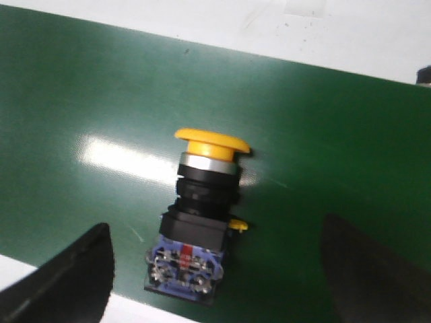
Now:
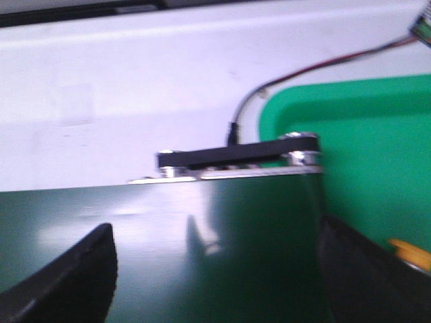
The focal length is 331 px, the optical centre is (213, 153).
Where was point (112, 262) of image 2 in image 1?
on the gripper
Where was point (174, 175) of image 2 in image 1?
out of view
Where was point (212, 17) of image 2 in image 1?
out of view
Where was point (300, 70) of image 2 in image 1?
out of view
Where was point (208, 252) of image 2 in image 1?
out of view
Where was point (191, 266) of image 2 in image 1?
out of view
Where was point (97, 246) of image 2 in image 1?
on the gripper
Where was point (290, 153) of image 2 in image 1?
out of view
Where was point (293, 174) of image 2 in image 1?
out of view
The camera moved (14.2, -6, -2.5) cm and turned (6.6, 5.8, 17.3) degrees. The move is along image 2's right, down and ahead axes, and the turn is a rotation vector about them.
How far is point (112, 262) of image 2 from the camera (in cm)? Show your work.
Match in image 1: it moves with the camera, so can't triangulate
Estimated depth ≈ 10.7 cm
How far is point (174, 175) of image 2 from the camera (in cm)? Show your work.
Match in image 1: out of view, so can't triangulate
Estimated depth ≈ 21.9 cm
